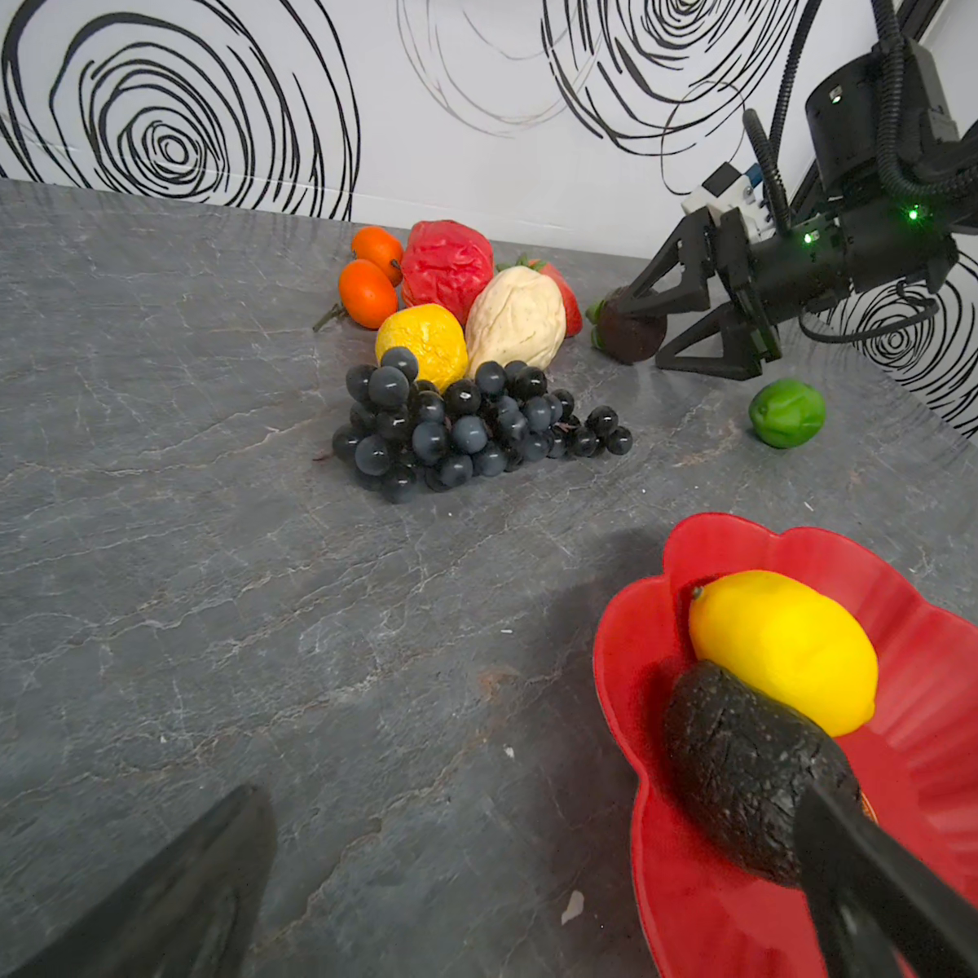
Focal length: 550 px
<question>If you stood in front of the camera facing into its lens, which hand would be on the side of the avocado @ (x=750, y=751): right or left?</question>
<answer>left</answer>
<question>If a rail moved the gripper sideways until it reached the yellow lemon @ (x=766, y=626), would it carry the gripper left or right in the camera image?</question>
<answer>right</answer>
